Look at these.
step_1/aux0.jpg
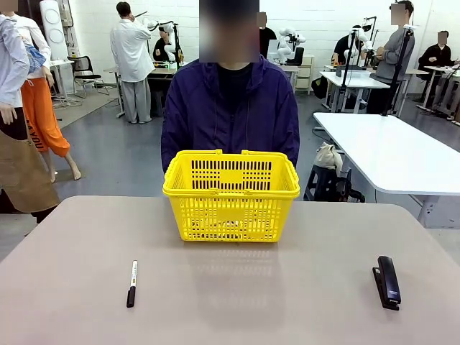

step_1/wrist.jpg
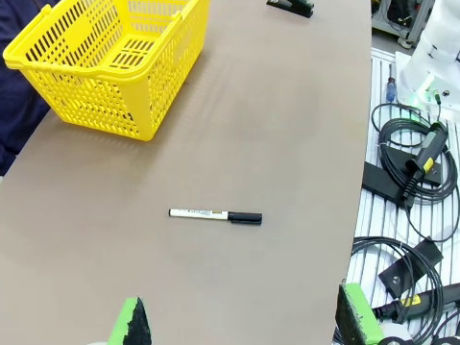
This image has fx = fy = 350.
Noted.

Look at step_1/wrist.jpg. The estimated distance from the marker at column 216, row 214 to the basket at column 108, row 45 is 45 cm.
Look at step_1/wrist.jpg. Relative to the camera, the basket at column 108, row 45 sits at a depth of 69 cm.
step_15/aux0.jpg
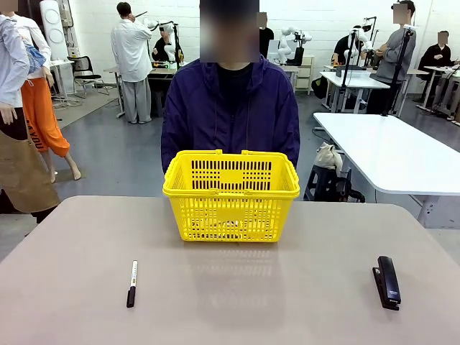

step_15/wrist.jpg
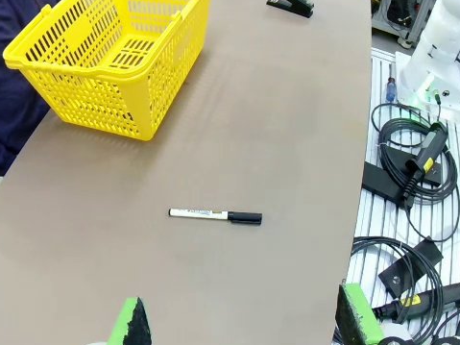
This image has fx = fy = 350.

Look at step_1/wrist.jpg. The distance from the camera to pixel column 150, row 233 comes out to 49 cm.
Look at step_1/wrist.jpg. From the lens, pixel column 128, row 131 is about 55 cm away.
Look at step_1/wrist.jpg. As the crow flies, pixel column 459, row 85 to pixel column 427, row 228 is 43 cm.
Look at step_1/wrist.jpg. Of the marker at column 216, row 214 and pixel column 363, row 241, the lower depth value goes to the marker at column 216, row 214.
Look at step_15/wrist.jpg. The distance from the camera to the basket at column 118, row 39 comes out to 71 cm.
